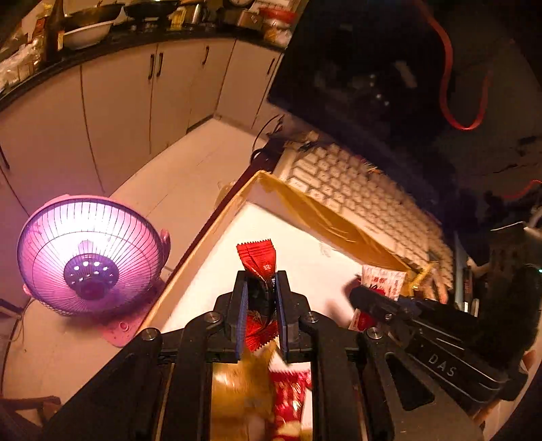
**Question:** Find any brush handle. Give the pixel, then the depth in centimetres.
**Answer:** No brush handle in view, so I can't say.

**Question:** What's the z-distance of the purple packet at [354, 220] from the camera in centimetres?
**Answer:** I can't answer that: there isn't a purple packet in the photo.

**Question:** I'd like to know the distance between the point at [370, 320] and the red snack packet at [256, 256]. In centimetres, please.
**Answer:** Around 11.8cm, point to point.

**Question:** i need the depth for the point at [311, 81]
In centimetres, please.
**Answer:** 24.4cm from the camera.

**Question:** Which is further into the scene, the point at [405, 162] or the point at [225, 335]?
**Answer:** I think the point at [405, 162].

